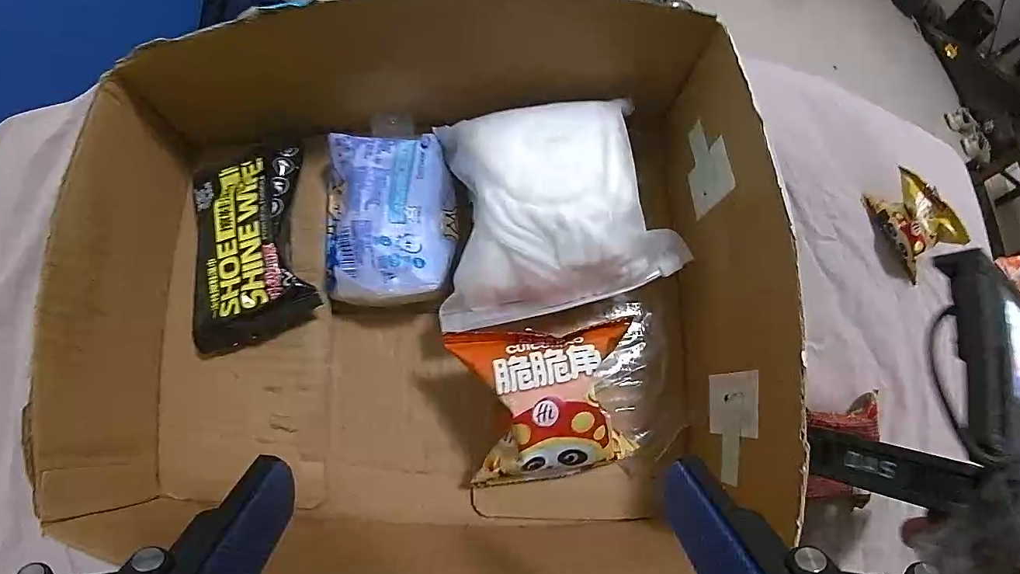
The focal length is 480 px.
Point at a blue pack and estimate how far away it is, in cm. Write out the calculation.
Location: (389, 222)
Endpoints: (392, 137), (392, 306)
Apparent span = 306 - 137 = 169 px
Actual span: about 8.8 cm
Depth = focal length * actual span / apparent span = 480 * 8.8 / 169 = 25.0 cm
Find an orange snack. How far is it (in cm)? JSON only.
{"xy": [552, 392], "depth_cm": 19.6}
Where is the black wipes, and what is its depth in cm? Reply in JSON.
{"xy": [252, 244], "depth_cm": 24.2}
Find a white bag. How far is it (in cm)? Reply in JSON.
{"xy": [552, 200], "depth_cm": 20.6}
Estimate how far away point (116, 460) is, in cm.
20.7
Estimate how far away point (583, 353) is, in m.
0.201
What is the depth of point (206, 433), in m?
0.248
